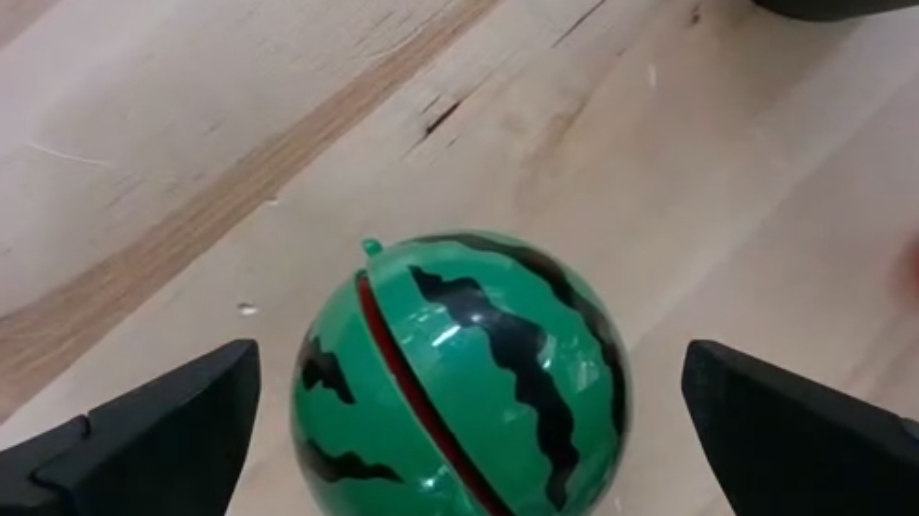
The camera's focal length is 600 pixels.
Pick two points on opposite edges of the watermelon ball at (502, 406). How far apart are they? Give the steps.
Actual size ≈ 5.5 cm
Opposite edges: (292, 406), (628, 406)
Size in the image = 628 - 292 = 336 px
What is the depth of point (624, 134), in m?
0.154
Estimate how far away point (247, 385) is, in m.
0.101
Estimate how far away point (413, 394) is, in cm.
8.7
